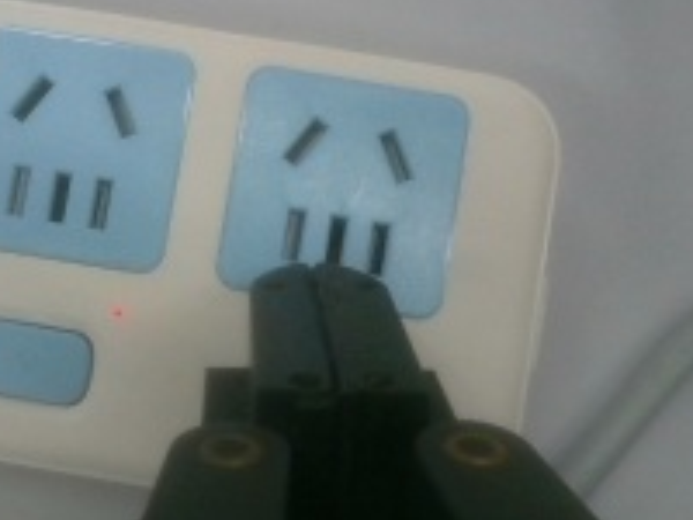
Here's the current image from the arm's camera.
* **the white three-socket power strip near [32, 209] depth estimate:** 108 millimeters.
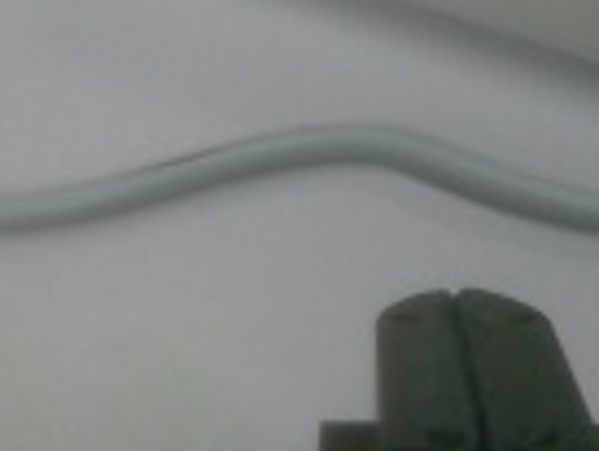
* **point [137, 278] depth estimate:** 200 millimeters.
